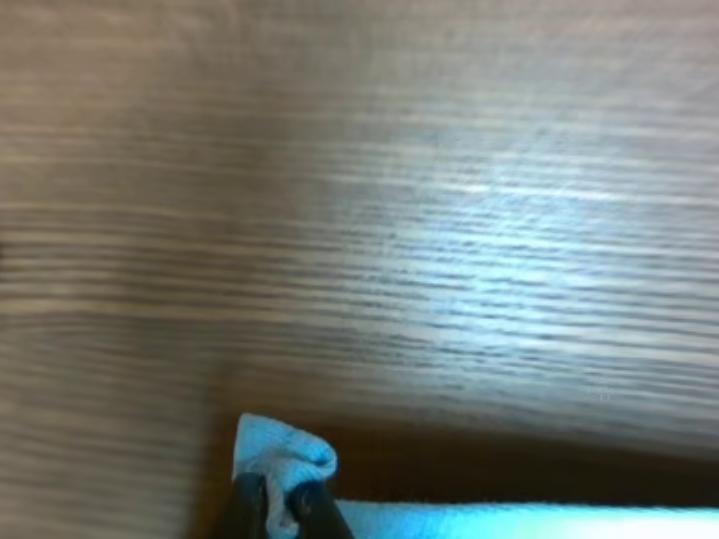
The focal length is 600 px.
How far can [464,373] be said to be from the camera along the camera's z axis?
170 mm

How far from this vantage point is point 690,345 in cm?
17.2

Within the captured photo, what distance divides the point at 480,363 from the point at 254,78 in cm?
10.0

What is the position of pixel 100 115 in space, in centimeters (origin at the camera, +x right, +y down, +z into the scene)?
(-7.3, -4.4, 16.4)

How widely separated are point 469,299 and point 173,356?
0.277ft

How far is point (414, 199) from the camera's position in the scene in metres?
0.168

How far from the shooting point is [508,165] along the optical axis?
0.169 m

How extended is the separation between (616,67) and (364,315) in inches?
3.66

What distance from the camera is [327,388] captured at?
0.168 m

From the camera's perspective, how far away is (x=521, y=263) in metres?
0.169

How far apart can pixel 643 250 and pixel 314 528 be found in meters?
0.132

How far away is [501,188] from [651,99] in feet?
0.146

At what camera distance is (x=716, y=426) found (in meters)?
0.173

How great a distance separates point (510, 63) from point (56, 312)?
14.4 centimetres

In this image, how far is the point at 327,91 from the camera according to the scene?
16.6 cm

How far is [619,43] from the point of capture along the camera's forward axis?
0.169 m

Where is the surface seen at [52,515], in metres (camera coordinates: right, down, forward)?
(-0.091, 0.074, 0.166)

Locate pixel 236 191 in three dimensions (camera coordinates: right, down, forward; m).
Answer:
(-0.035, -0.022, 0.166)
